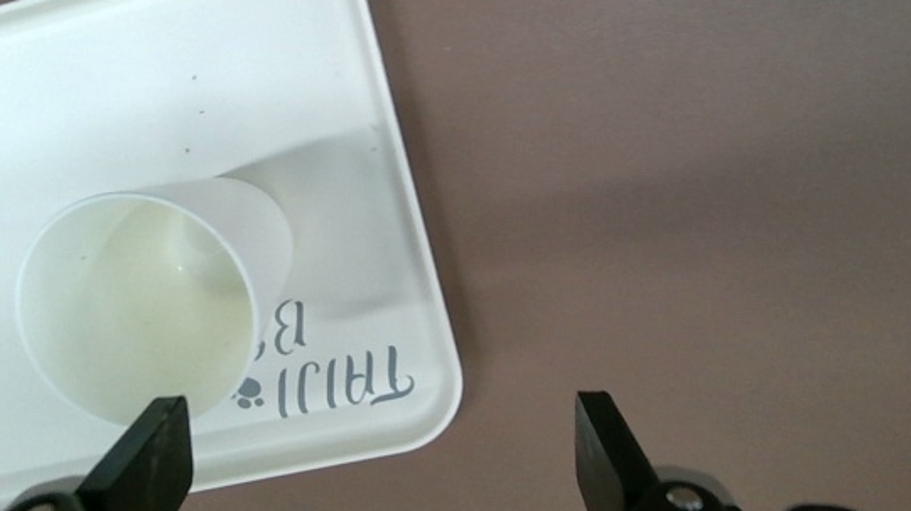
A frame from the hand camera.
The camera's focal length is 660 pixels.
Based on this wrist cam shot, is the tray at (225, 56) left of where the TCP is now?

Yes

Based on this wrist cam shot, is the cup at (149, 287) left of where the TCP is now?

Yes

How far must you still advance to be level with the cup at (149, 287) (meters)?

0.109 meters

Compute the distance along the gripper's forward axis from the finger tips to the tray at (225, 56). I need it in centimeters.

11.3 centimeters

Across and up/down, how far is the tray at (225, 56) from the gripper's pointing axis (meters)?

0.069 meters to the left, then 0.093 meters up

